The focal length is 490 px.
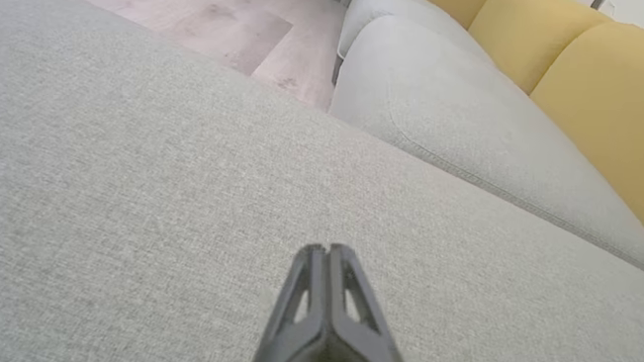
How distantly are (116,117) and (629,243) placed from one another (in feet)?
2.44

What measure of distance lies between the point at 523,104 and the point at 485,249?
92.1 centimetres

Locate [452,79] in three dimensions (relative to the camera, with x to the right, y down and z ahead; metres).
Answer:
(0.256, -0.198, 0.965)

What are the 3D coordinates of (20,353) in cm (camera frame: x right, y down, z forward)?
(-10.0, 5.7, 15.4)

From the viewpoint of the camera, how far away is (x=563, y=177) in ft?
2.52

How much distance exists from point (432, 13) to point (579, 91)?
0.90 metres

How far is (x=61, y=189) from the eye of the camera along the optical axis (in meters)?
0.22

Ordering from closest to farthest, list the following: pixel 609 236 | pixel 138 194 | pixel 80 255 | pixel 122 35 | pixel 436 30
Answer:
pixel 80 255 < pixel 138 194 < pixel 122 35 < pixel 609 236 < pixel 436 30

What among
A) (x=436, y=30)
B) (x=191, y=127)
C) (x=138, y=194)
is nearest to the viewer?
(x=138, y=194)

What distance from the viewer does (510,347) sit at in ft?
0.87

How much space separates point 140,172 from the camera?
251 mm

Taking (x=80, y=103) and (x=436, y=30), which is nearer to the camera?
(x=80, y=103)

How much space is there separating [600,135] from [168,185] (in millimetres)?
1202

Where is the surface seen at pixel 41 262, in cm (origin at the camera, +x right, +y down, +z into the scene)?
(-10.9, 3.2, 18.3)

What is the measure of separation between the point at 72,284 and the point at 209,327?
0.06 metres

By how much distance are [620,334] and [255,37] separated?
5.827 ft

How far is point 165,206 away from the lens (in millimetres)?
239

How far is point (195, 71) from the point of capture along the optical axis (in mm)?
403

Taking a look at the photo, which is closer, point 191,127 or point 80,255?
point 80,255

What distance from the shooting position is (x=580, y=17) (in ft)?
5.35

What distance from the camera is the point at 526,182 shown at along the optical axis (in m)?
0.70

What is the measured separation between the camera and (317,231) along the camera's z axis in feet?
0.90

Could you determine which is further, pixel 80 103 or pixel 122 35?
pixel 122 35
